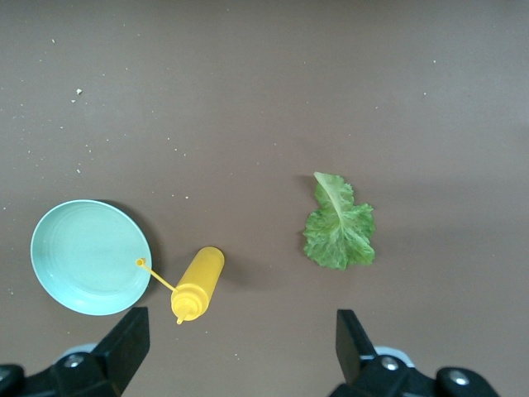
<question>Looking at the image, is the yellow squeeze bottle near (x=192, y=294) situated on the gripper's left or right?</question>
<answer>left</answer>
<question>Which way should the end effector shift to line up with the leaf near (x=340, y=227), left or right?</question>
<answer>right</answer>
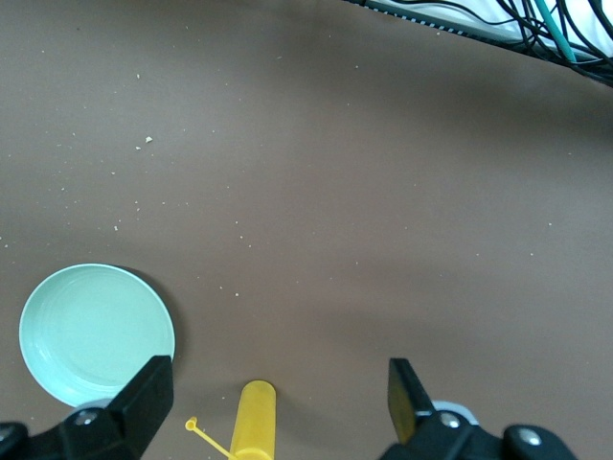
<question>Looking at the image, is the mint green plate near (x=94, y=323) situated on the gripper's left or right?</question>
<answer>left</answer>
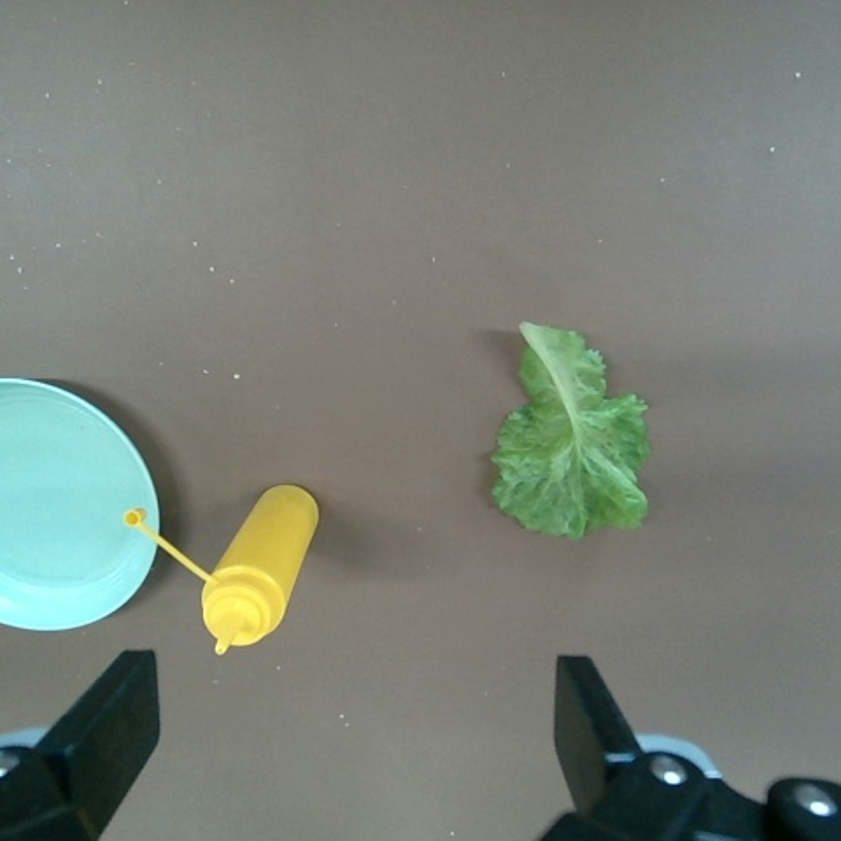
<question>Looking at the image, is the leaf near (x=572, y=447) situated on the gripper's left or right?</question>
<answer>right</answer>
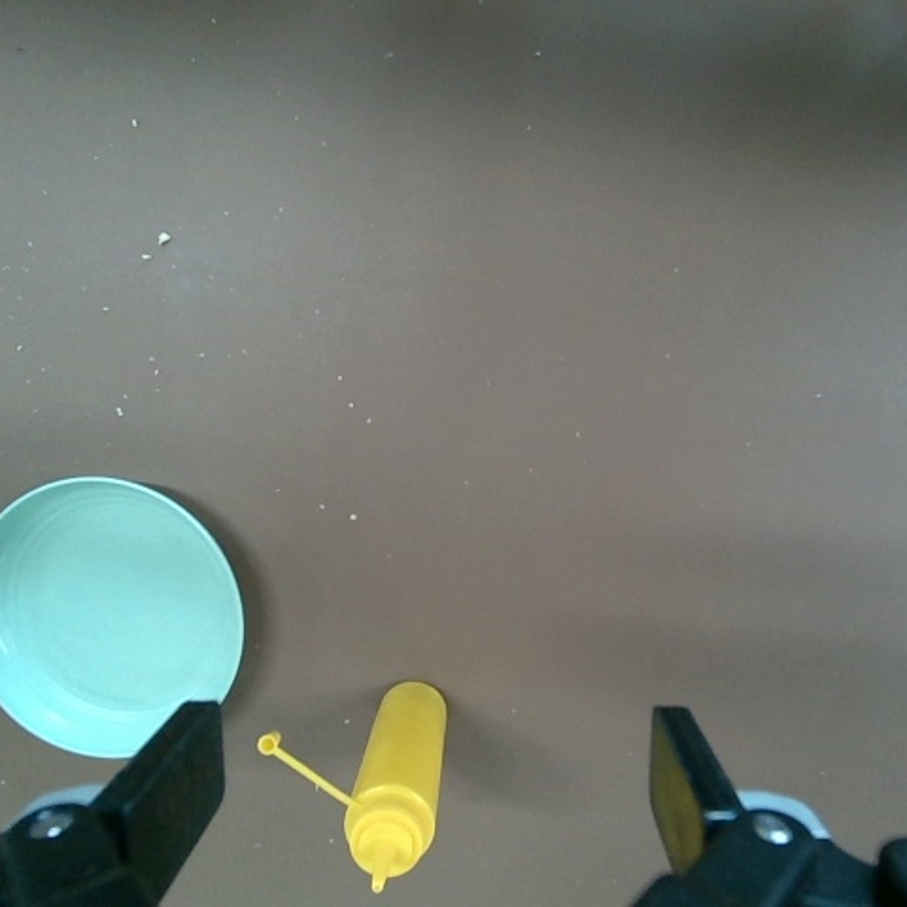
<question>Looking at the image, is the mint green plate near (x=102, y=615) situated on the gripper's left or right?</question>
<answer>left</answer>
